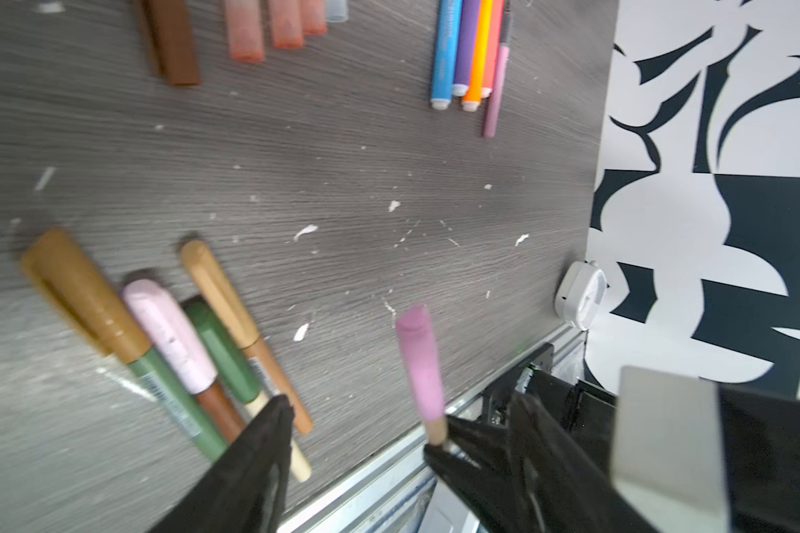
What about the brown cap at pixel (60,271), within 31 cm of the jaw tips? (Y/N) Y
sideways offset the blue pen at pixel (448,32) vs gripper
Roughly is fine. right 4 cm
What vertical offset, in the gripper frame, lies between the frosted cap at pixel (339,0) and the gripper's approach axis? Roughly is fine. up 11 cm
Is the gripper pointing at the pink cap at pixel (152,305) tightly enough, meaning within 5.1 cm? (Y/N) N
Along the approach axis only, how far from the fingertips to the pink cap at pixel (152,305)? Roughly is fine. 6 cm
If the gripper moves 7 cm in the direction it points, is it still short of the frosted cap at pixel (339,0), or not? (Y/N) Y
Determine the vertical component, in the gripper camera image, of the blue pen at pixel (448,32)'s offset from the gripper's pointing line. Roughly is fine. up 9 cm
